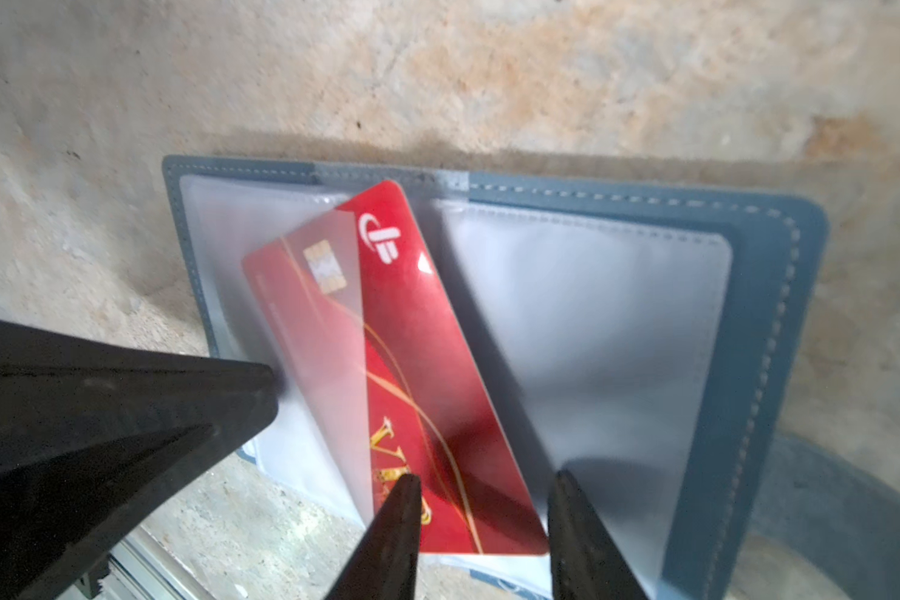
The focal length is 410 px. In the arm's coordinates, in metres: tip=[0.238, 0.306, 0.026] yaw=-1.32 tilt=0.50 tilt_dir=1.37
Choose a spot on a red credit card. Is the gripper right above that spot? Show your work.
Red credit card: pixel (435, 436)
Spot straight below the gripper: (474, 495)
Gap right in the picture ≈ -0.010 m
Gap up in the picture ≈ 0.013 m
Picture right, in the arm's axes = (cos(yaw), sin(yaw)) = (cos(-1.32), sin(-1.32)) = (0.248, -0.969)
Picture up, in the arm's axes = (-sin(yaw), cos(yaw)) = (0.969, 0.248)
Move = gap right * picture right + gap up * picture up = -0.010 * (0.248, -0.969) + 0.013 * (0.969, 0.248) = (0.010, 0.013) m
Target = tip + move = (0.238, 0.306) + (0.010, 0.013) = (0.248, 0.319) m
Distance to move = sqrt(0.010^2 + 0.013^2) = 0.016 m
Lined up (within 0.02 m)? 0.016 < 0.02, so yes
